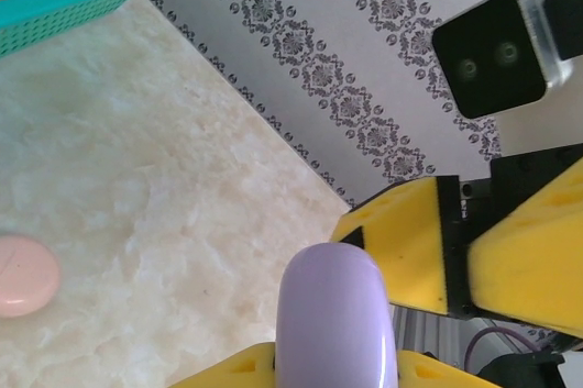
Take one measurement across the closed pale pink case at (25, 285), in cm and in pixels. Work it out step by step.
Real size ≈ 4.6 cm
Endpoints: (25, 236), (25, 314)
Size in the image = 314 - 236 = 78 px
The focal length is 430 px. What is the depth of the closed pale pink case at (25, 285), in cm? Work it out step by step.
Depth = focal length × real size / size in the image = 430 × 4.6 / 78 = 25.4 cm
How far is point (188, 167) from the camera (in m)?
0.420
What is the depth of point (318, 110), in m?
0.643
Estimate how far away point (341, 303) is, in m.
0.070
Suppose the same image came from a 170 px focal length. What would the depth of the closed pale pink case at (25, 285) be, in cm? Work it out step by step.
Depth = focal length × real size / size in the image = 170 × 4.6 / 78 = 10.0 cm
